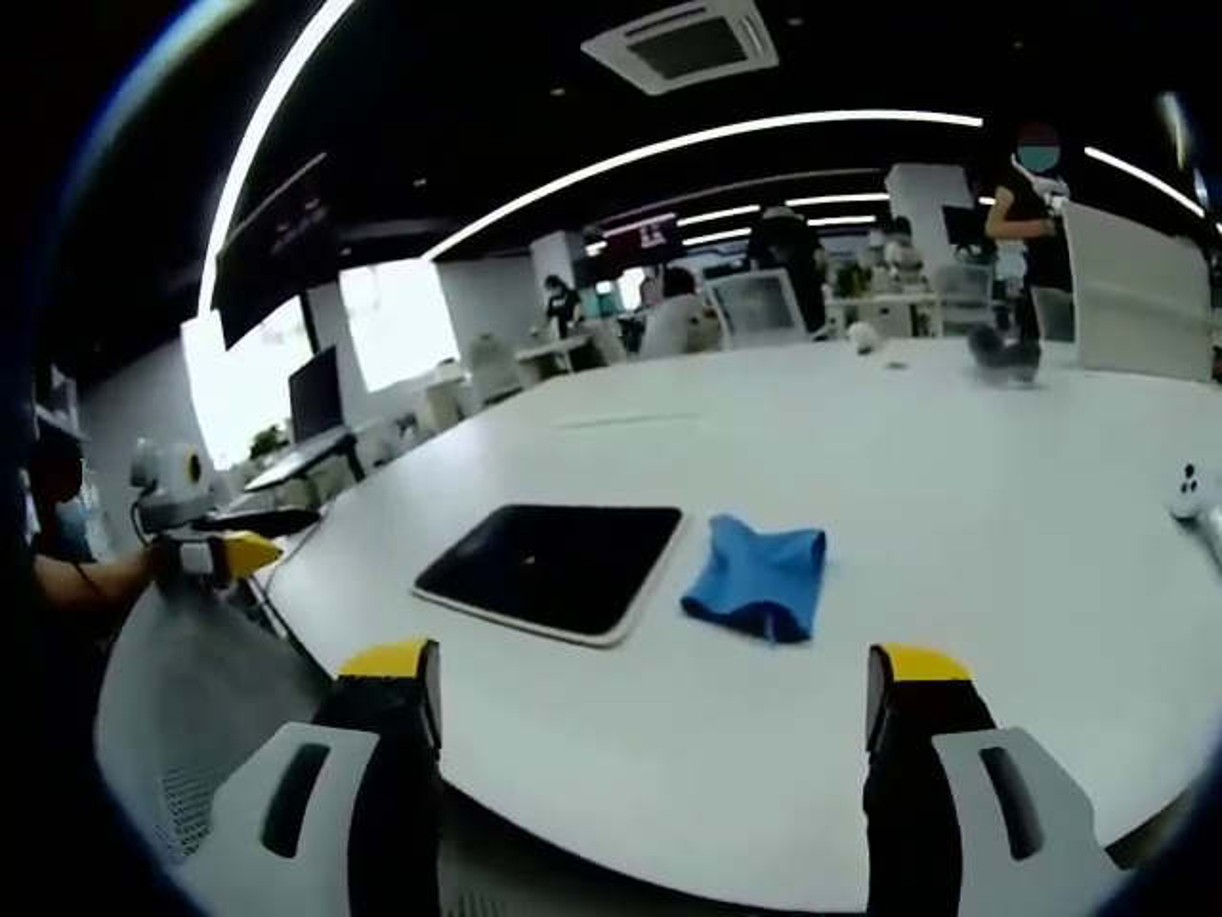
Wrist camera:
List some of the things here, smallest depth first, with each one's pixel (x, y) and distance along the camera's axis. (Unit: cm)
1. blue cloth: [768, 587], 22.3 cm
2. black tablet: [575, 574], 30.8 cm
3. black computer monitor: [316, 398], 86.7 cm
4. black laptop: [319, 428], 87.6 cm
5. gray mesh office chair: [755, 308], 189.1 cm
6. gray mesh office chair: [491, 363], 364.5 cm

